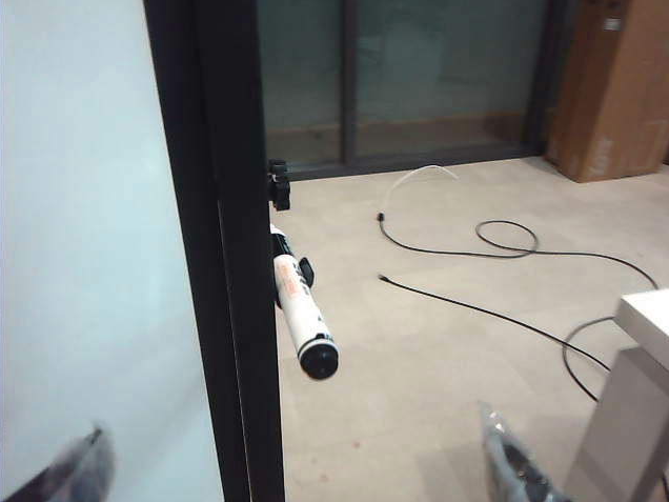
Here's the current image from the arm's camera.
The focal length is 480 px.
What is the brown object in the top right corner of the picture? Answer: a cardboard box
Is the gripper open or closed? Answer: open
From the point at pixel (298, 312), how far is the spot at (520, 72)? Measure in metres. Number only. Answer: 2.53
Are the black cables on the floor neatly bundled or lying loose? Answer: lying loose
The point at pixel (304, 274) is how far from the camera? Measure in metres. Number only. Answer: 0.24
